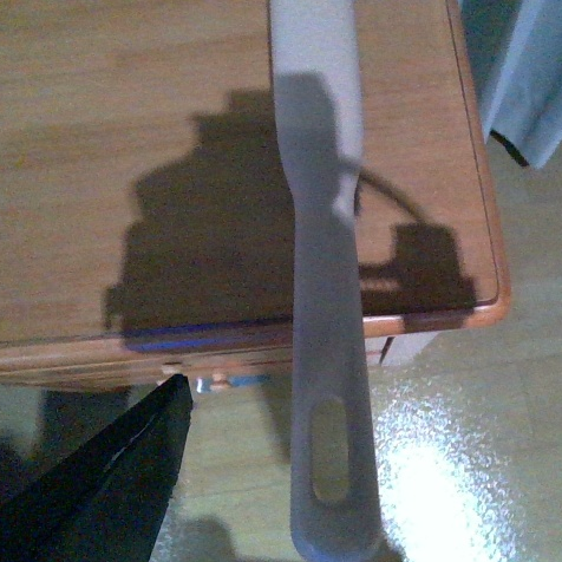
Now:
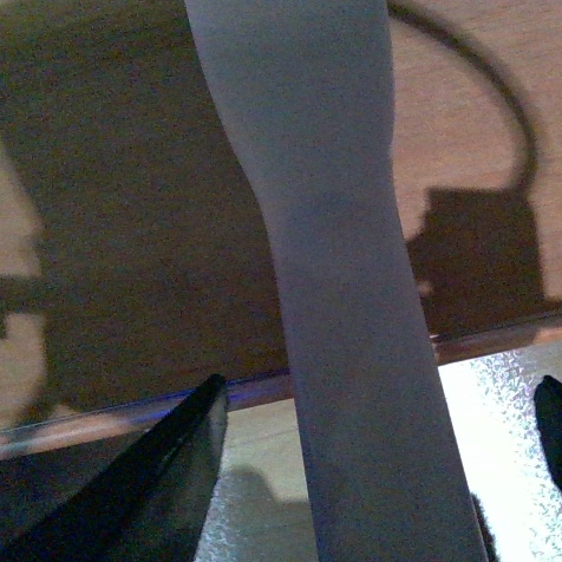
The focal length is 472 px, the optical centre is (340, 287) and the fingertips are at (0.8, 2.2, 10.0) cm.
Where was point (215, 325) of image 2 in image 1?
[239, 286]
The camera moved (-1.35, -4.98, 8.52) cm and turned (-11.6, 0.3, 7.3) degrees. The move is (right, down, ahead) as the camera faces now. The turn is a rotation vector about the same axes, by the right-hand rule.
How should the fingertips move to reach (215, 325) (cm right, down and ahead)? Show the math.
Same point in image 1: (239, 286)
Lens distortion: small
Without the rotation = (239, 286) rotated by (11.6, -0.3, -7.3) degrees = (229, 203)
Disparity in y = 203 - 325 = -122 px
Pixels from centre = 203 - 287 = -84 px
Depth = (focal length · move down - pixels from centre · move ahead) / disparity = (472 · (-4.98) - (-84) · 8.52) / (-122) = (-2350.56 - (-715.68)) / (-122) = -1634.88 / (-122) = 13.4 cm
Right of the camera = (x - centre x) · depth / focal length = (215 - 340) · 13.4 / 472 = -3.5 cm
Down from the camera = (y - centre y) · depth / focal length = (325 - 287) · 13.4 / 472 = 1.1 cm
From the fingertips = (right, down, depth) - fingertips = (-3.5, 1.1, 13.4) - (0.8, 2.2, 10.0) = (-4.3, -1.1, 3.4) cm
If I closed now, would that point be between the fingertips? no
